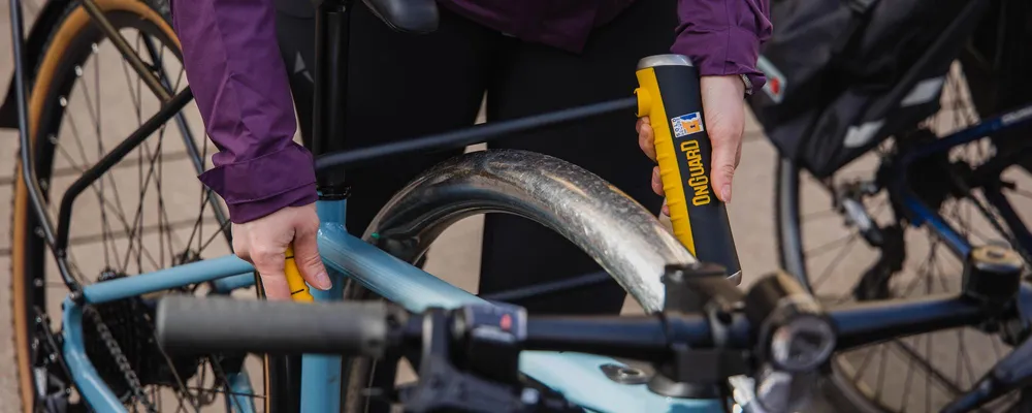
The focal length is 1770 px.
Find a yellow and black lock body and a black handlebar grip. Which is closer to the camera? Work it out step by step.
Yellow and black lock body: pixel (684, 158), depth ≈ 155.6 cm
Black handlebar grip: pixel (270, 326), depth ≈ 111.6 cm
Depths: 111.6 < 155.6
Closer: black handlebar grip
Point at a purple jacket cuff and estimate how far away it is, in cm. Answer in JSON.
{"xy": [264, 183], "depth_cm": 152.1}
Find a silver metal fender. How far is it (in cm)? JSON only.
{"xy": [537, 202], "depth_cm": 155.8}
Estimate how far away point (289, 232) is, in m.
1.547
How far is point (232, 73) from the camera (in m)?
1.524
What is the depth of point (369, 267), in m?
1.671
